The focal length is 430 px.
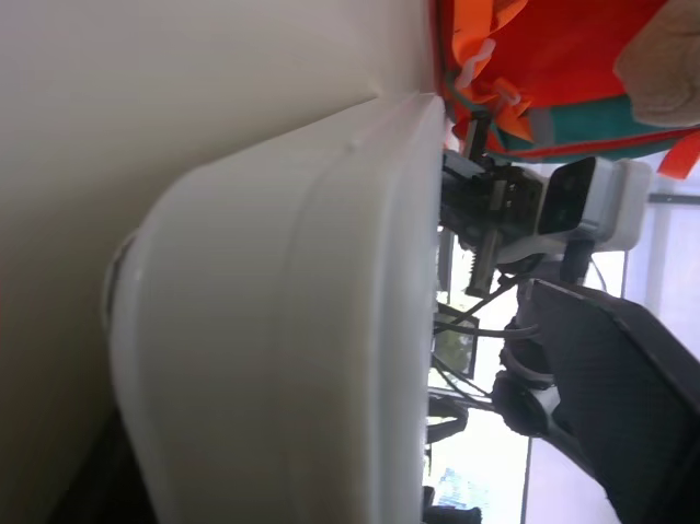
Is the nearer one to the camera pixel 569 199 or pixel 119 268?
pixel 119 268

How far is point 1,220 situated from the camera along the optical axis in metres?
0.06

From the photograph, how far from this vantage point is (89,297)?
77 millimetres

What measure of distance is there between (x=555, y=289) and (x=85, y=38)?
100 mm

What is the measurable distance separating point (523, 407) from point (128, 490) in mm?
428

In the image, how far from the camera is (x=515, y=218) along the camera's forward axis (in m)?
0.28

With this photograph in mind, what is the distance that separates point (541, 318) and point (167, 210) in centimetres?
8.2

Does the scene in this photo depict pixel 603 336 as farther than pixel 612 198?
No

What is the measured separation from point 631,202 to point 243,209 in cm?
22.6

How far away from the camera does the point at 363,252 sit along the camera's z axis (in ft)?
0.18

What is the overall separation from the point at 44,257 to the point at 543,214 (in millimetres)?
250

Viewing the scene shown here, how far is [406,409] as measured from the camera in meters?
0.09

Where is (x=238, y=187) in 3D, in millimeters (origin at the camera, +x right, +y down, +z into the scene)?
(-17, -11, 64)

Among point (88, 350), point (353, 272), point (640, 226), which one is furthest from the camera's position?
point (640, 226)

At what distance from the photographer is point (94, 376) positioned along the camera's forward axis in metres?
0.08

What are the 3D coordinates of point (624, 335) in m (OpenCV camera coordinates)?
(0.043, 0.012, 0.067)

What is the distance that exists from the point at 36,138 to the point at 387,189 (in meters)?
0.05

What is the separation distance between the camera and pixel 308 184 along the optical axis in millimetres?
65

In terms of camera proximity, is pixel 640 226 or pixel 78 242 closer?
pixel 78 242

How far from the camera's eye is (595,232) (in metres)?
0.23

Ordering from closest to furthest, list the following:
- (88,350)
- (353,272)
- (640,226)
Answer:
(353,272), (88,350), (640,226)

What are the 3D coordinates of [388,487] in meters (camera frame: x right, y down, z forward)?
(0.006, 0.037, 0.070)

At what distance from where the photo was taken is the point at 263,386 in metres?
0.05
